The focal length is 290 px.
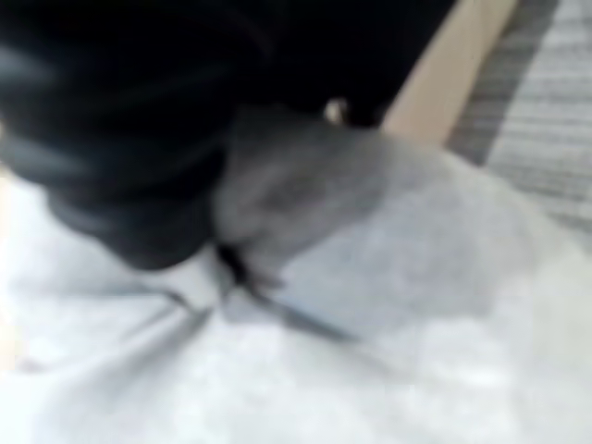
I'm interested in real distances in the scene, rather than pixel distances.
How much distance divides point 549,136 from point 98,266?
45.9 centimetres

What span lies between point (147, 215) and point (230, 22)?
0.132 ft

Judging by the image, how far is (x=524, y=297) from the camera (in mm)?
94

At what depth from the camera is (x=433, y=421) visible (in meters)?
0.079

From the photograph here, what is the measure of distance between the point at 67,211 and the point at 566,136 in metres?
0.464

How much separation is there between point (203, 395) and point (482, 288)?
0.092 m

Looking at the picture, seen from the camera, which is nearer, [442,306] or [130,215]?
[130,215]

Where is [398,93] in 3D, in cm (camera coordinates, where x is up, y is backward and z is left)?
(4.4, -9.1, -3.6)

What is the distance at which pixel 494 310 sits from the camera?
0.092m

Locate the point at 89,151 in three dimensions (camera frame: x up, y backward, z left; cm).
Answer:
(1.4, -4.9, 3.2)

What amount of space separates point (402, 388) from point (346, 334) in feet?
0.067

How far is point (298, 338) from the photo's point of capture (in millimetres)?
89

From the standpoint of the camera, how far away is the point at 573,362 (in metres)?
0.083

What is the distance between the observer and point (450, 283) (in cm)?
9.6

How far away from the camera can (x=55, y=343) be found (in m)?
0.093

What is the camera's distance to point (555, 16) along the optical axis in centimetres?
38.1

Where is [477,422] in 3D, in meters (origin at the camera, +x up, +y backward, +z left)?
(-0.050, -0.078, -0.052)

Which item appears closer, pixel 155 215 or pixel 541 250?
pixel 155 215

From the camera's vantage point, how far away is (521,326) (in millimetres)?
89

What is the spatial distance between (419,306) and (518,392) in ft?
0.110

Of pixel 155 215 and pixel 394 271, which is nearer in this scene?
pixel 155 215
